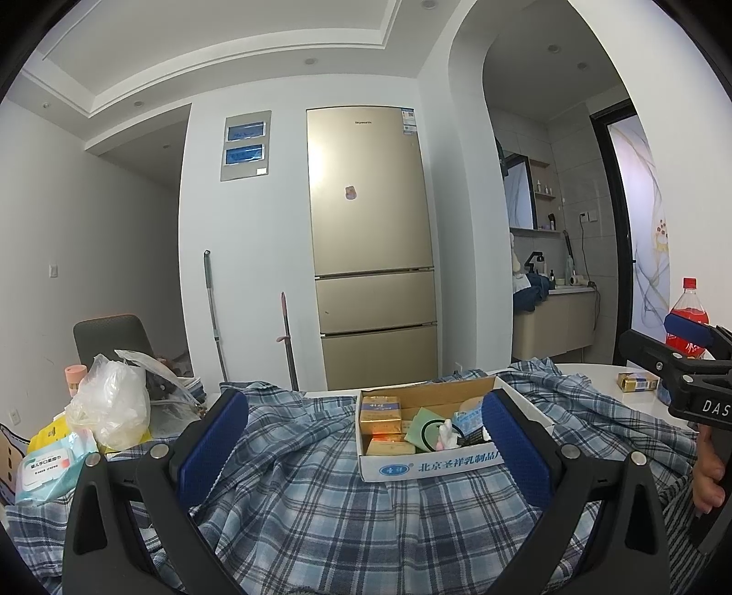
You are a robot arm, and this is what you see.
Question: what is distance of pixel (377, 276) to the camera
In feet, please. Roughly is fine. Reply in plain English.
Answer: Along the camera's viewing axis, pixel (377, 276) is 4 feet out.

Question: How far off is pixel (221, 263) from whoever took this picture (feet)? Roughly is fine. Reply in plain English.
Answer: Looking through the camera, pixel (221, 263) is about 5 feet away.

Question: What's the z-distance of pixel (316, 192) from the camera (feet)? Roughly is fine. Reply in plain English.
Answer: From the viewpoint of this photo, pixel (316, 192) is 4 feet away.

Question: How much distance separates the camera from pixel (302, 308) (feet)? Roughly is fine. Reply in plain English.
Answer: Relative to the camera, pixel (302, 308) sits at a depth of 6 feet.

